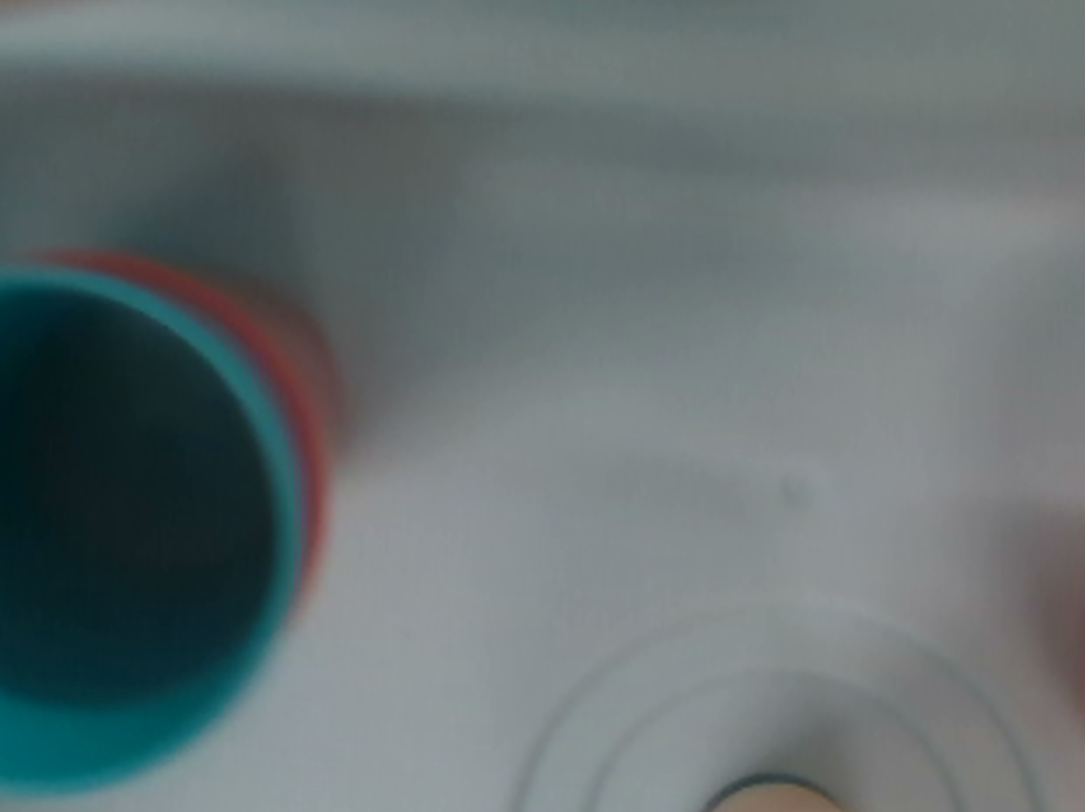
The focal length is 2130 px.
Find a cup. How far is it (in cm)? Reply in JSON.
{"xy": [40, 488], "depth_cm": 21.7}
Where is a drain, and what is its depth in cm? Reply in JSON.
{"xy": [810, 694], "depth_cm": 23.5}
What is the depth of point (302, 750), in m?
0.236
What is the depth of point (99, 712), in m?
0.180
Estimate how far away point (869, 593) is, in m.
0.232
